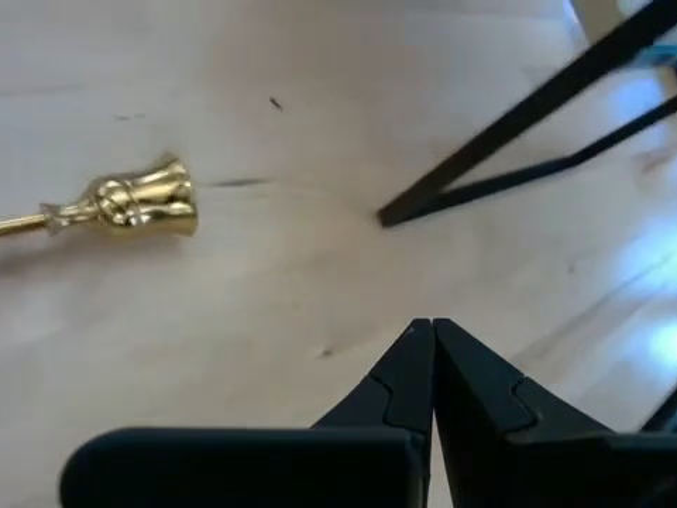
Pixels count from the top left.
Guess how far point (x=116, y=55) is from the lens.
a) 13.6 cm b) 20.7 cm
b
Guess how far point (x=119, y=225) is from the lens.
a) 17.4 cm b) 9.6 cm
a
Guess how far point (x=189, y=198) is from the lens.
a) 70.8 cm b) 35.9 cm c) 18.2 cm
c
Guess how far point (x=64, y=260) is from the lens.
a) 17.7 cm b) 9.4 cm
a
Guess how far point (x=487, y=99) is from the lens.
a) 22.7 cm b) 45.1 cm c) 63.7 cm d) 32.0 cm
d
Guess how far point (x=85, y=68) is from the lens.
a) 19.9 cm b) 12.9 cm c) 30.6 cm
a
